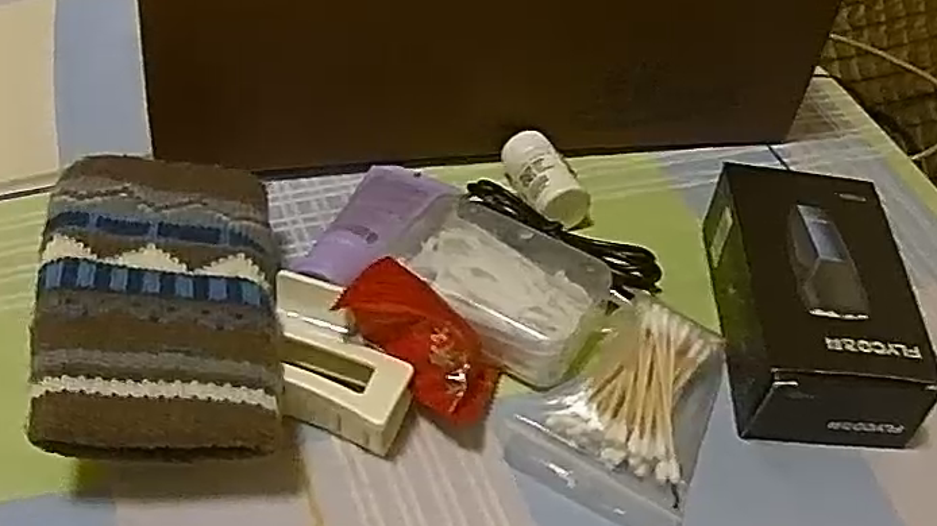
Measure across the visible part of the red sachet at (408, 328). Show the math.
Real span ≈ 7.0 cm
Opposite edges: (357, 277), (486, 406)
Span in pixels = √((486 - 357)² + (406 - 277)²) = 182 px
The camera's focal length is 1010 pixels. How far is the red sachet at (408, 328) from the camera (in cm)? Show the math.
Distance = focal length × real span / span in pixels = 1010 × 7.0 / 182 = 38.8 cm
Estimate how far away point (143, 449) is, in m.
0.333
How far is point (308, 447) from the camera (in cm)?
37.4
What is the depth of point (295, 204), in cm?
46.4
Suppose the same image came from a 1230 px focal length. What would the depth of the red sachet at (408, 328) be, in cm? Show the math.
Distance = focal length × real span / span in pixels = 1230 × 7.0 / 182 = 47.3 cm
